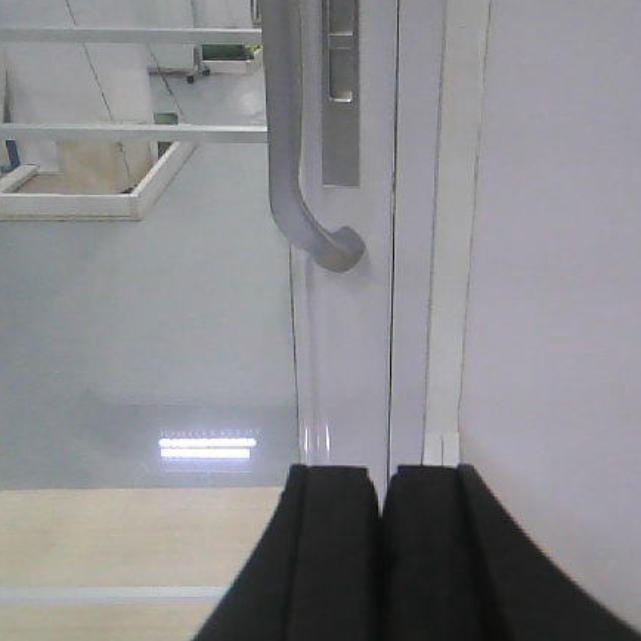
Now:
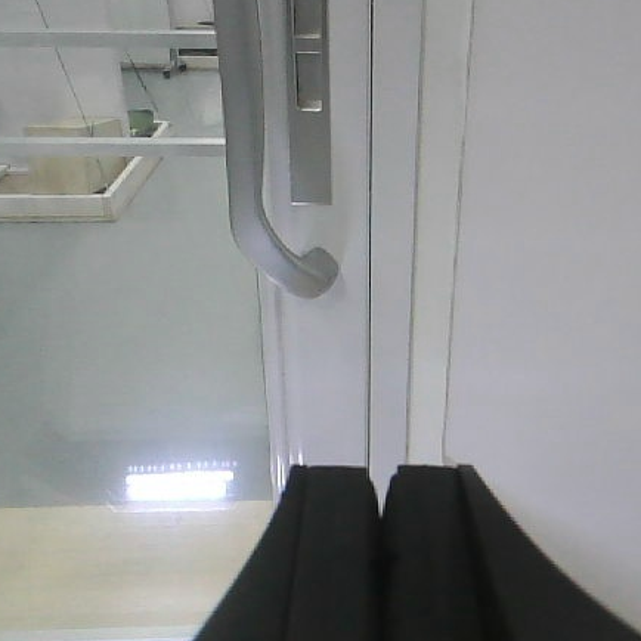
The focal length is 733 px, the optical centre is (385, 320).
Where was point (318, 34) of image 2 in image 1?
[350, 32]
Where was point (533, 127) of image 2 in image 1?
[551, 119]
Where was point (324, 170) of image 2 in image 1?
[354, 159]
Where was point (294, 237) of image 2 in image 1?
[326, 215]
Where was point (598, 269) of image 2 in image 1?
[613, 255]
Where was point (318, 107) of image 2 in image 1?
[348, 98]
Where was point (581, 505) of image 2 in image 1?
[596, 486]
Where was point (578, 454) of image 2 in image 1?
[593, 435]
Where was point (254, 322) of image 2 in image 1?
[286, 305]
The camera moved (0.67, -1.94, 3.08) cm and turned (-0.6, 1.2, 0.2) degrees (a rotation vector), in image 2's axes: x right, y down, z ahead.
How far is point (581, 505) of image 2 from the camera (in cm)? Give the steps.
In image 1: (596, 486)
Lens distortion: small
Without the rotation = (596, 486) rotated by (0.6, -1.2, -0.2) degrees = (580, 476)
Disparity in y = 476 − 505 = -29 px
Pixels from centre = 476 − 320 = 156 px
Depth = (focal length × move down − pixels from centre × move ahead) / disparity = (733 × (-1.94) − 156 × 3.08) / (-29) = (-1422.02 − 480.48) / (-29) = -1902.5 / (-29) = 65.6 cm
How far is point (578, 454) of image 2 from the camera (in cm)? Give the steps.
In image 1: (593, 435)
Lens distortion: small
Without the rotation = (593, 435) rotated by (0.6, -1.2, -0.2) degrees = (577, 426)
Disparity in y = 426 − 454 = -28 px
Pixels from centre = 426 − 320 = 106 px
Depth = (focal length × move down − pixels from centre × move ahead) / disparity = (733 × (-1.94) − 106 × 3.08) / (-28) = (-1422.02 − 326.48) / (-28) = -1748.5 / (-28) = 62.4 cm
